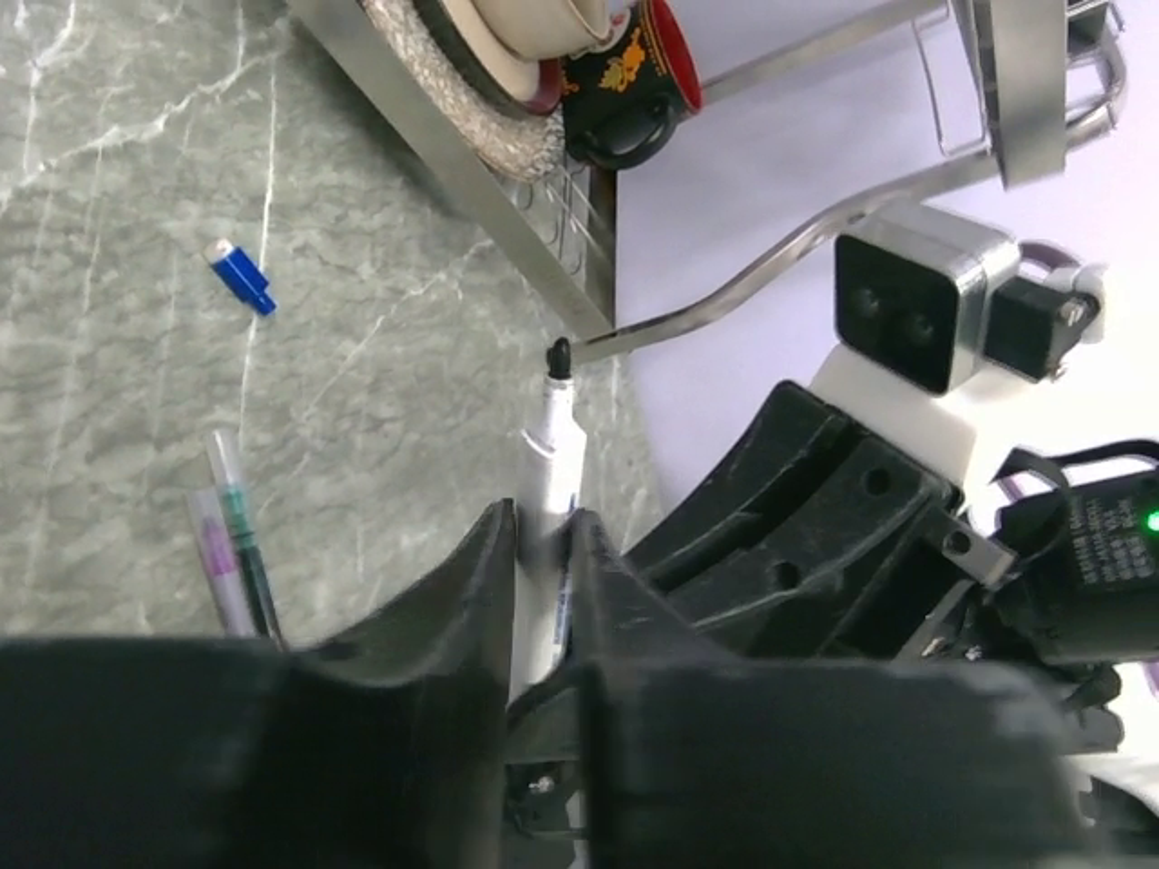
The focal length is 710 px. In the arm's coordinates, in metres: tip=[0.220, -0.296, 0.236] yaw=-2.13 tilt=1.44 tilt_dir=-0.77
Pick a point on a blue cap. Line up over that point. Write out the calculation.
Blue cap: at (241, 277)
Spot straight below the gripper: (34, 615)
Gap right in the image ≈ 0.032 m
Gap up in the image ≈ 0.164 m
Image right, in the arm's axes = (cos(yaw), sin(yaw)) = (cos(-2.13), sin(-2.13)) = (-0.531, -0.848)
Image up, in the arm's axes = (-sin(yaw), cos(yaw)) = (0.848, -0.531)
Move = gap right * image right + gap up * image up = 0.032 * (-0.531, -0.848) + 0.164 * (0.848, -0.531) = (0.122, -0.114) m
Goal = tip + move = (0.220, -0.296) + (0.122, -0.114) = (0.342, -0.410) m
Distance to move = sqrt(0.122^2 + (-0.114)^2) = 0.167 m
Lined up to begin with (within 0.02 m)? 0.167 >= 0.02, so no
